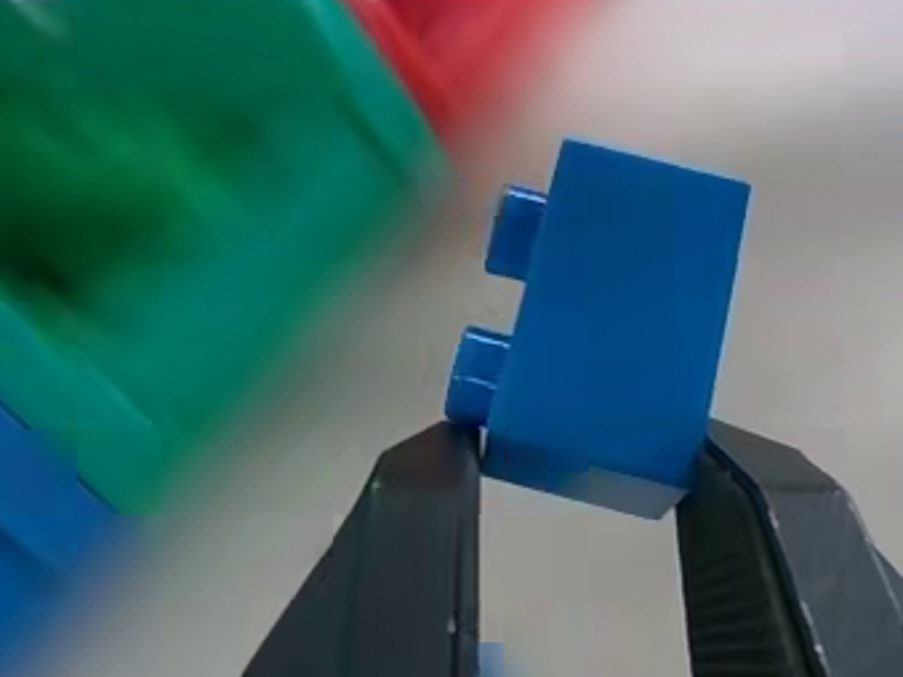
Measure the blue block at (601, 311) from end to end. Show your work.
Physical size: about 3.4 cm
Edge pixels: (556, 493), (641, 155)
Apparent size = sqrt((641 - 556)^2 + (493 - 155)^2) = 349 px
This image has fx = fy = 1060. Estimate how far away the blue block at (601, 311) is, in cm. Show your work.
Distance from the camera = focal length * physical size / apparent size = 1060 * 3.4 / 349 = 10.3 cm
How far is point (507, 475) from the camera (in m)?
0.099
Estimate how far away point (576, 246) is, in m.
0.099
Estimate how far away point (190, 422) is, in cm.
21.6
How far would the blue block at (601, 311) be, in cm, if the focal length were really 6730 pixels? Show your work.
Distance from the camera = focal length * physical size / apparent size = 6730 * 3.4 / 349 = 65.6 cm
